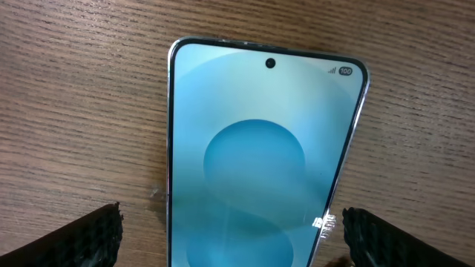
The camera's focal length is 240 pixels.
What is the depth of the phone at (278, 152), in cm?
9.8
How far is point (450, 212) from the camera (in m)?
0.118
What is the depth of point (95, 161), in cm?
10.7
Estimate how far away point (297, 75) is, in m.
0.086
